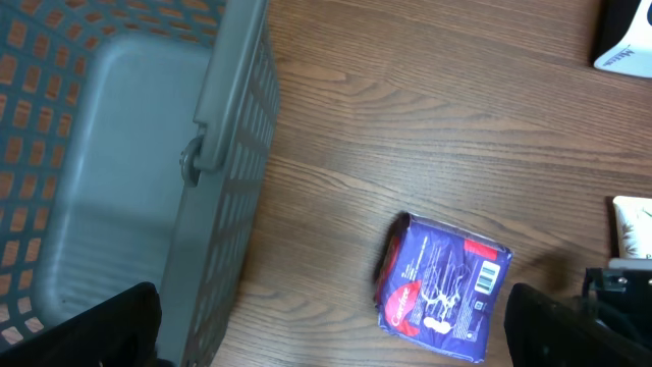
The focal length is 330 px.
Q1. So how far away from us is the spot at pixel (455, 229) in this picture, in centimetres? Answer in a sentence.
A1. The estimated depth of the spot at pixel (455, 229) from the camera is 37.1 centimetres.

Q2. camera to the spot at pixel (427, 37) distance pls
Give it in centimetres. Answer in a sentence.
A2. The distance from the camera to the spot at pixel (427, 37) is 41.5 centimetres.

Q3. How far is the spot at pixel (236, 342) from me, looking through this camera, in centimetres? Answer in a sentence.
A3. Measured from the camera, the spot at pixel (236, 342) is 41.4 centimetres away.

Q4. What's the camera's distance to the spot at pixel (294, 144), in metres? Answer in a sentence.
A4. From where the picture was taken, the spot at pixel (294, 144) is about 0.418 metres away.

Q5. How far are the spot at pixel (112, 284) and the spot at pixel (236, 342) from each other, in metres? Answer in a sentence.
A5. The 3D distance between the spot at pixel (112, 284) and the spot at pixel (236, 342) comes to 0.173 metres.

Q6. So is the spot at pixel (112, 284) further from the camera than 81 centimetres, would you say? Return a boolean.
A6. false

